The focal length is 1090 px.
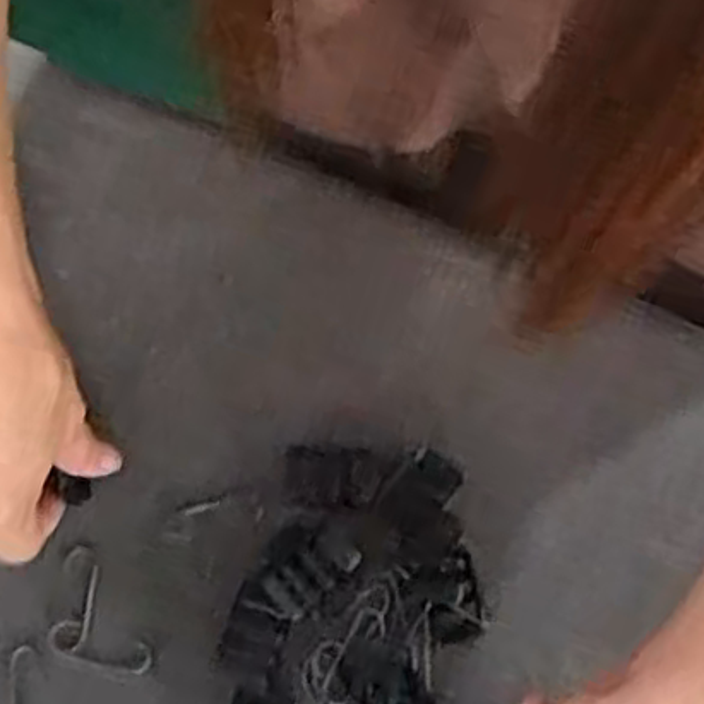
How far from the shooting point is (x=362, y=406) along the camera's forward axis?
0.472m

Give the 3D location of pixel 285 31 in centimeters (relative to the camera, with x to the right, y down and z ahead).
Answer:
(-2.8, -13.4, 46.2)

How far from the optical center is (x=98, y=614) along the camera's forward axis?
17.23 inches

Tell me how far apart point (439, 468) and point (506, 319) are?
7.6cm

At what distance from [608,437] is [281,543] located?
150 mm

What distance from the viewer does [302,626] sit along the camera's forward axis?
43.5cm

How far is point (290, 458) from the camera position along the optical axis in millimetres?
460

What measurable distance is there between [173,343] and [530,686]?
0.207 metres

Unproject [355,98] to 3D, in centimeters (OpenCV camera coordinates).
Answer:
(0.1, -11.1, 48.5)

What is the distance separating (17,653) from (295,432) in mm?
144

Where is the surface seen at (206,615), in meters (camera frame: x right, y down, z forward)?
(-0.059, 0.106, 0.435)

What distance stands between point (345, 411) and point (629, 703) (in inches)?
7.42

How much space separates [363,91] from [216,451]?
0.169m

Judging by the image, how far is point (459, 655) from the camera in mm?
438

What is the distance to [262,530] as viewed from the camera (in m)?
0.448

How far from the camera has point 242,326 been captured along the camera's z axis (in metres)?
0.482

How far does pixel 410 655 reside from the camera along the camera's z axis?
1.428 feet

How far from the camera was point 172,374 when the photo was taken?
0.474 m
